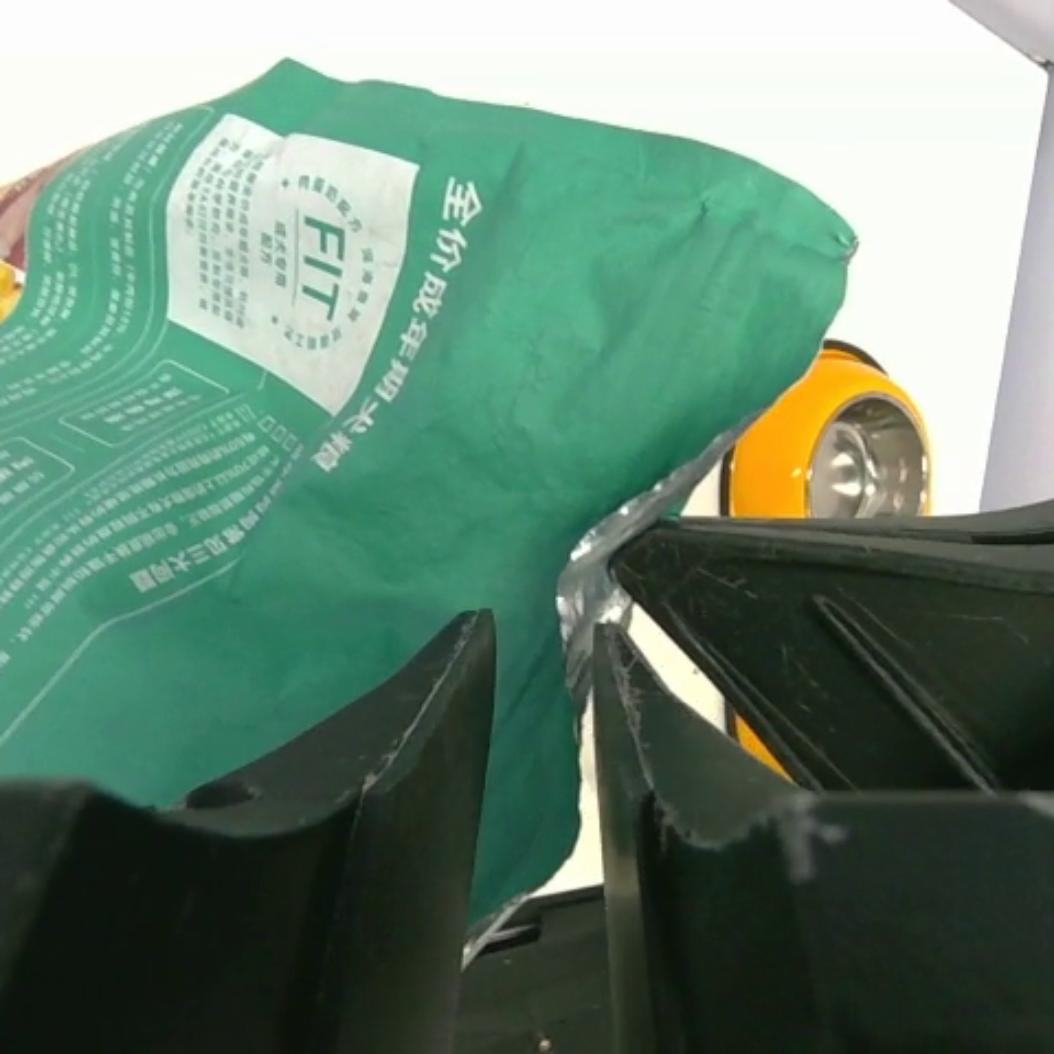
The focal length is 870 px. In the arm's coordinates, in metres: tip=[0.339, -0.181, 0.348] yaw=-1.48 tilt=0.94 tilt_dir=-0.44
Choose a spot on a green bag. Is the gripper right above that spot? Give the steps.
Green bag: pixel (306, 374)
Going straight down, the gripper lands at: (525, 631)
Error right in the picture ≈ -0.019 m
Error up in the picture ≈ 0.047 m
Picture right, in the arm's axes = (cos(yaw), sin(yaw)) = (cos(-1.48), sin(-1.48)) = (0.091, -0.996)
Picture up, in the arm's axes = (-sin(yaw), cos(yaw)) = (0.996, 0.091)
Move = error right · picture right + error up · picture up = -0.019 · (0.091, -0.996) + 0.047 · (0.996, 0.091) = (0.045, 0.023) m
Goal = tip + move = (0.339, -0.181) + (0.045, 0.023) = (0.384, -0.158) m
Length of the move = √(0.045² + 0.023²) = 0.051 m
Lined up (within 0.02 m)? 0.051 ≥ 0.02, so no
